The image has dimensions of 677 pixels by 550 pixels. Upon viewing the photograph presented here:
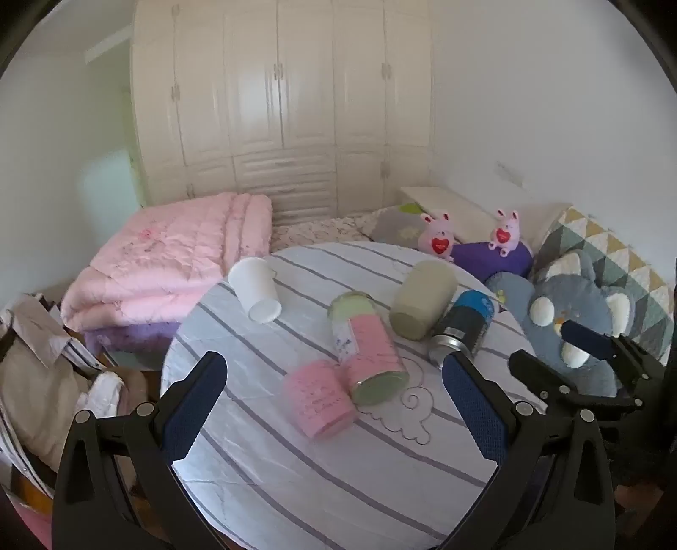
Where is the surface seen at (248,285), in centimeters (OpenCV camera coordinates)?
(-12.3, 1.0, 36.9)

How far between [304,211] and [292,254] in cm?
162.5

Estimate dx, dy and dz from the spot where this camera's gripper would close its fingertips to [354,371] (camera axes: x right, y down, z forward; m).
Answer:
(0.023, 0.059, 0.122)

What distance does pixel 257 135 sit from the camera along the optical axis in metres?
1.669

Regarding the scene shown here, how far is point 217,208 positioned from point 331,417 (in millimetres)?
1320

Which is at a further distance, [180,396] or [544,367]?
[544,367]

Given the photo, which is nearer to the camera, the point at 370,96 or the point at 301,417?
the point at 301,417

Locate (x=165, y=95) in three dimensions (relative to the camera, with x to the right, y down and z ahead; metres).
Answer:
(-1.262, -1.380, 1.299)

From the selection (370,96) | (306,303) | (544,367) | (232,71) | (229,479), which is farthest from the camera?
(370,96)

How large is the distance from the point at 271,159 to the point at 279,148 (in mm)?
101

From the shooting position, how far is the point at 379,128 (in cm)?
177.1

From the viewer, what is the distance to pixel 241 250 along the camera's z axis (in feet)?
3.420

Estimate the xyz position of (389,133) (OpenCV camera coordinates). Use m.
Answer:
(0.454, -1.141, 1.805)

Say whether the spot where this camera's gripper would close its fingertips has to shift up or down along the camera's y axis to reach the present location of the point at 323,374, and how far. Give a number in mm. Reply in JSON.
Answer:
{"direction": "down", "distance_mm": 59}

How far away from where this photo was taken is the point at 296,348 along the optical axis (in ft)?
1.123

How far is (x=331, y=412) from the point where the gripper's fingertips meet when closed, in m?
0.121

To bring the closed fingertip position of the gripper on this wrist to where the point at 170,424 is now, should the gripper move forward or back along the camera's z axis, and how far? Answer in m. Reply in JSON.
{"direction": "back", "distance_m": 0.073}

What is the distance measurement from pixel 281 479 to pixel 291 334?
0.673ft

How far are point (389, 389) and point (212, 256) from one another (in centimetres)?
84.6

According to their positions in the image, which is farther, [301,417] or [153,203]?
[153,203]

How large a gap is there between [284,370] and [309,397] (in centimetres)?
9.5

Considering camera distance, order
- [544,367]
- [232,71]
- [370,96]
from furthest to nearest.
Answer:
[370,96] → [232,71] → [544,367]

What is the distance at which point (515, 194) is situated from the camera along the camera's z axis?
1.099 meters

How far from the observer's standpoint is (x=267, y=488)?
0.615 ft

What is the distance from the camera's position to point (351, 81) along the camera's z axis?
1.523 metres

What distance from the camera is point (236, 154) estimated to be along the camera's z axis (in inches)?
67.81

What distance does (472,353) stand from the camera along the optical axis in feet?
0.863
